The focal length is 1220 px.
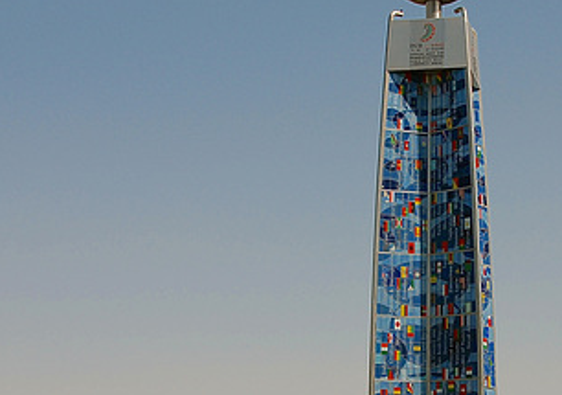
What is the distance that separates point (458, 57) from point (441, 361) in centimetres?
1386

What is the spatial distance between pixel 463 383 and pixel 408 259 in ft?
19.8

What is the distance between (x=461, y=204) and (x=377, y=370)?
8.27m

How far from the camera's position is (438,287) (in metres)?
53.6

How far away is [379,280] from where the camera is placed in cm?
5376

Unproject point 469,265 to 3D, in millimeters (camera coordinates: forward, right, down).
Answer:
(53045, 8276, 2980)

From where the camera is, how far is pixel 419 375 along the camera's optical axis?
52905mm

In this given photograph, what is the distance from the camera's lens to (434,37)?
184 feet

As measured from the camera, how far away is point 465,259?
5316 centimetres

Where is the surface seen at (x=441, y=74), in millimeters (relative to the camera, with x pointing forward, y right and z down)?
(56345, 7462, -5718)

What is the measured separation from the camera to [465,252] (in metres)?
53.3

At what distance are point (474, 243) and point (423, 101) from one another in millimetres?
7520

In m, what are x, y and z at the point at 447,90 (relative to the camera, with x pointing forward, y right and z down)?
(56.10, 7.69, -4.94)

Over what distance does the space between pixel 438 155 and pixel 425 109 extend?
7.76ft

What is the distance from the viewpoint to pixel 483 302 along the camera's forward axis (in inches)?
2061

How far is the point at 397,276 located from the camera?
53969mm

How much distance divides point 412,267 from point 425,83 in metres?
8.85

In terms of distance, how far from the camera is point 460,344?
52.7 metres
